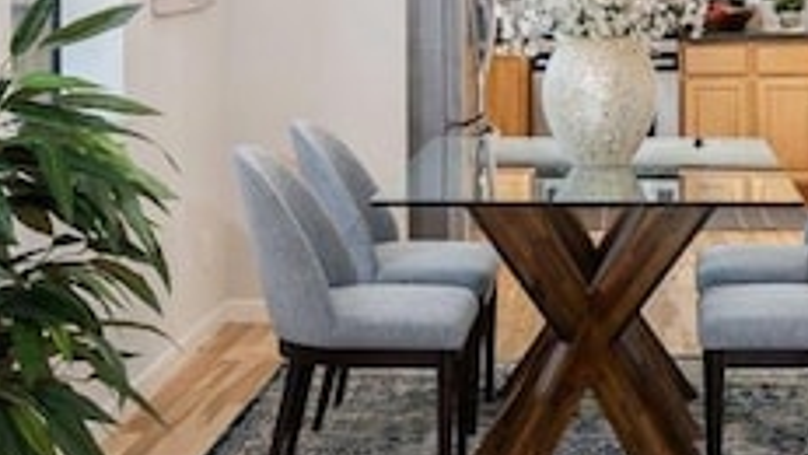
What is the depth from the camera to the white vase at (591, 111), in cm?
468.8
